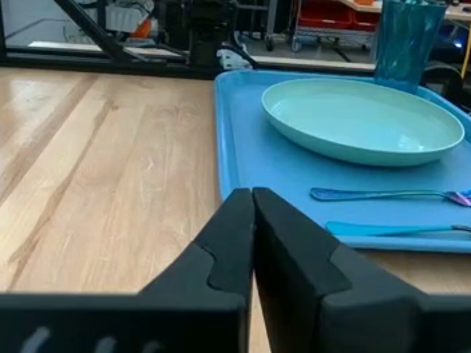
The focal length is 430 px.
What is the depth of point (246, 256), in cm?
6.9
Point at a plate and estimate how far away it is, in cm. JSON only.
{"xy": [360, 122], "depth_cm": 59.1}
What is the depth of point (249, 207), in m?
0.091
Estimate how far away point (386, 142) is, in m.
0.539
